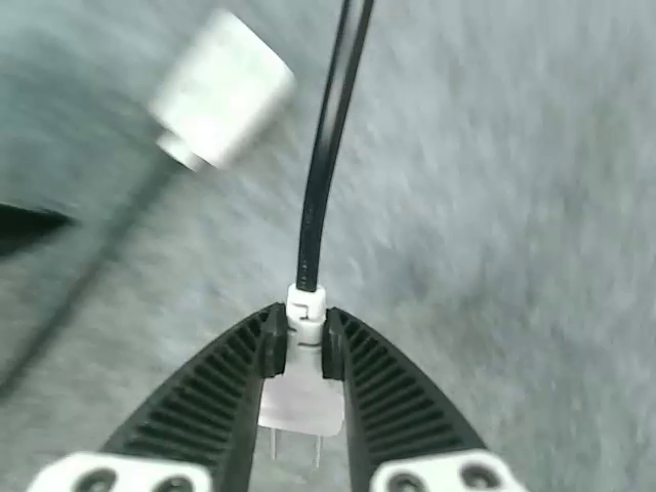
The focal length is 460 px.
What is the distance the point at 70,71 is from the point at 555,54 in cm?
22.4

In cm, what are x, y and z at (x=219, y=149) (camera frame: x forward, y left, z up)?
(20.2, 4.5, 4.0)

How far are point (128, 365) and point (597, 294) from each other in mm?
227

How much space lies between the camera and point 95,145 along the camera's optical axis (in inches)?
8.20

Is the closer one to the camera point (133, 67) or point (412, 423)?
point (412, 423)

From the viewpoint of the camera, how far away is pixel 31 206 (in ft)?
0.675

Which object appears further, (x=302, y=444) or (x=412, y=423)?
(x=302, y=444)

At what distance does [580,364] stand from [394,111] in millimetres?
155

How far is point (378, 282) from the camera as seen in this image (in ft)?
0.728

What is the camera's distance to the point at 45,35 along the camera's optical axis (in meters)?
0.205

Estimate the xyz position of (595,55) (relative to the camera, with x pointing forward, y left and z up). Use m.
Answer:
(0.226, -0.132, 0.090)

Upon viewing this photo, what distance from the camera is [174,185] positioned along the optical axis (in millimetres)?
212

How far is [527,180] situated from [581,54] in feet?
0.218

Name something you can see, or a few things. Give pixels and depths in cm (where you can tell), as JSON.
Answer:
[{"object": "two-prong plug", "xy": [299, 395], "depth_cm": 13.5}, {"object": "black cord", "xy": [326, 144]}]

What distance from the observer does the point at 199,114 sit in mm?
201

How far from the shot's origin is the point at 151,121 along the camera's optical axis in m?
0.210

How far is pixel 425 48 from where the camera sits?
0.718 ft

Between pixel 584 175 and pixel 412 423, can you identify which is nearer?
pixel 412 423
